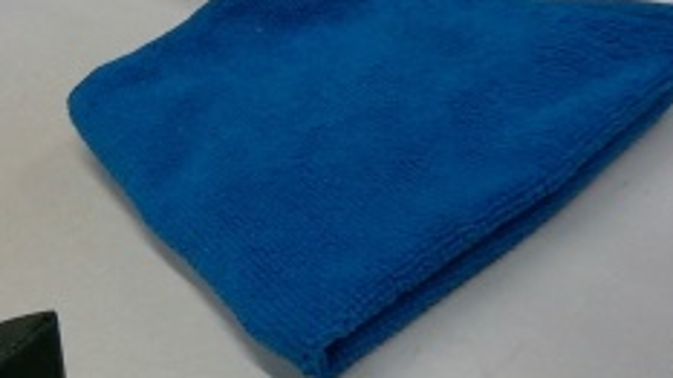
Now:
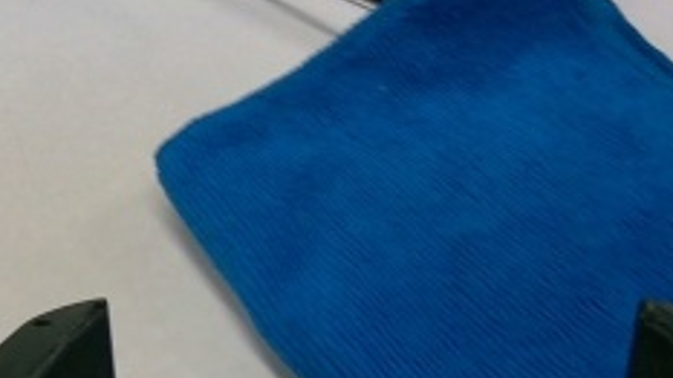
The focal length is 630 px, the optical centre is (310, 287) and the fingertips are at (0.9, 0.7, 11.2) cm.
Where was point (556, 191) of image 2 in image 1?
[394, 87]
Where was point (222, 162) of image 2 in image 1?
[119, 97]
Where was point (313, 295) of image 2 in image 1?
[184, 184]
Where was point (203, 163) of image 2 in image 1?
[102, 99]
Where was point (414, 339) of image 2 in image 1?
[261, 204]
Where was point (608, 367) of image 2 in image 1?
[413, 204]
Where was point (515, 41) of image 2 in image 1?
out of view
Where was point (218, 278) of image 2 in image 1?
[116, 188]
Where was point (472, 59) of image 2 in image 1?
out of view
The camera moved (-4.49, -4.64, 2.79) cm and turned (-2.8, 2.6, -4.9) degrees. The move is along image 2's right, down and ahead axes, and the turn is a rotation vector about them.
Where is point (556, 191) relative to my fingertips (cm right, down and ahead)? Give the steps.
Match in image 1: (394, 87)
Lens distortion: small
With the camera's turn undone = (394, 87) rotated by (2.8, -2.6, 4.9) degrees = (384, 61)
Shift in x = 384 - 556 = -172 px
Pixels from centre = 384 - 310 = 74 px
Depth = (focal length · move right - pixels from centre · move ahead) / shift = (630 · (-4.49) - 74 · 2.79) / (-172) = (-2828.7 - 206.46) / (-172) = -3035.16 / (-172) = 17.6 cm
Right of the camera = (x - centre x) · depth / focal length = (556 - 310) · 17.6 / 630 = 6.9 cm
Down from the camera = (y - centre y) · depth / focal length = (191 - 287) · 17.6 / 630 = -2.7 cm
Offset = (right, down, depth) - fingertips = (6.9, -2.7, 17.6) - (0.9, 0.7, 11.2) = (6.0, -3.4, 6.4) cm
Between the fingers? no
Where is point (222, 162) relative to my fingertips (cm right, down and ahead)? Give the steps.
Match in image 1: (119, 97)
Lens distortion: small
With the camera's turn undone = (119, 97) rotated by (2.8, -2.6, 4.9) degrees = (103, 42)
Shift in y = 42 - 162 = -120 px
Pixels from centre = 42 - 287 = -245 px
Depth = (focal length · move down - pixels from centre · move ahead) / shift = (630 · (-4.64) - (-245) · 2.79) / (-120) = (-2923.2 - (-683.55)) / (-120) = -2239.65 / (-120) = 18.7 cm
Right of the camera = (x - centre x) · depth / focal length = (222 - 310) · 18.7 / 630 = -2.6 cm
Down from the camera = (y - centre y) · depth / focal length = (162 - 287) · 18.7 / 630 = -3.7 cm
Offset = (right, down, depth) - fingertips = (-2.6, -3.7, 18.7) - (0.9, 0.7, 11.2) = (-3.5, -4.4, 7.5) cm
Between the fingers? no
